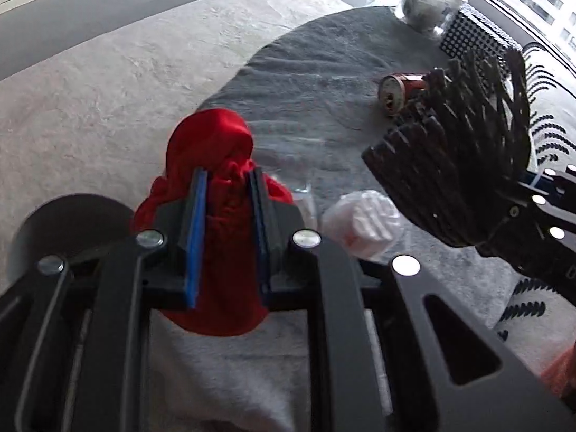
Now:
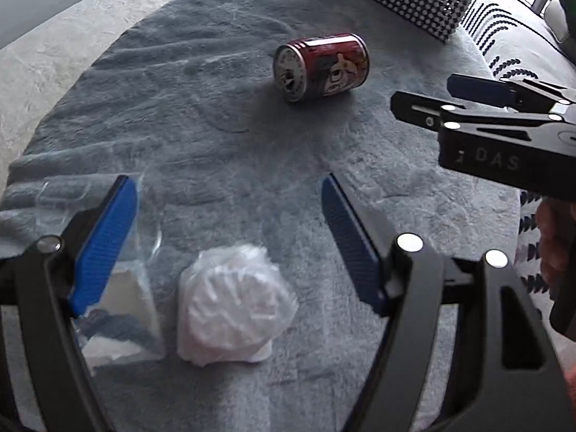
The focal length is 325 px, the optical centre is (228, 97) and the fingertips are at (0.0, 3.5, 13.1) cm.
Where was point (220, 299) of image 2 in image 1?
[372, 210]
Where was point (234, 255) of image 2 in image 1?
[371, 193]
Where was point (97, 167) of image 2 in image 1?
[264, 136]
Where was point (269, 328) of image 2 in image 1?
[395, 230]
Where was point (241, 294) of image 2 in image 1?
[383, 209]
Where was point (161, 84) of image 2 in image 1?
[302, 89]
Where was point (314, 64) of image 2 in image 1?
[410, 92]
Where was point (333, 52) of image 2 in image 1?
[423, 86]
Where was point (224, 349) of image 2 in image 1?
[374, 239]
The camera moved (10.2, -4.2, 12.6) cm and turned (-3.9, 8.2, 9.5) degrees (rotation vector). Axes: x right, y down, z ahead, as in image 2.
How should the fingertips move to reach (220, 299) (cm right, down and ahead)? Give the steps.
Match in image 1: (372, 210)
Lens distortion: too large to triangulate
Depth by eye ≈ 14.1 cm
Right of the camera ≈ -0.4 cm
Down from the camera ≈ 10.2 cm
Offset = (right, down, depth) - fingertips = (-0.4, 10.2, 14.1) - (0.0, 3.5, 13.1) = (-0.4, 6.7, 1.0) cm
Would the fingertips close on that exact spot? no
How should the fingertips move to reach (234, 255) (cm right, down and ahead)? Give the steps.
Match in image 1: (371, 193)
Lens distortion: significant, but it mostly cancels in the depth
Without the rotation = (371, 193) rotated by (3.9, -8.2, -9.5) degrees = (328, 146)
Disparity in y = 146 - 255 = -109 px
Pixels from centre = 146 - 97 = 49 px
Depth = (focal length * move down - pixels from centre * move ahead) / disparity = (325 * (-4.2) - 49 * 12.6) / (-109) = (-1365 - 617.4) / (-109) = -1982.4 / (-109) = 18.2 cm
Right of the camera ≈ 0.3 cm
Down from the camera ≈ 9.6 cm
Offset = (right, down, depth) - fingertips = (0.3, 9.6, 18.2) - (0.0, 3.5, 13.1) = (0.3, 6.1, 5.1) cm
Would the fingertips close on that exact spot? no
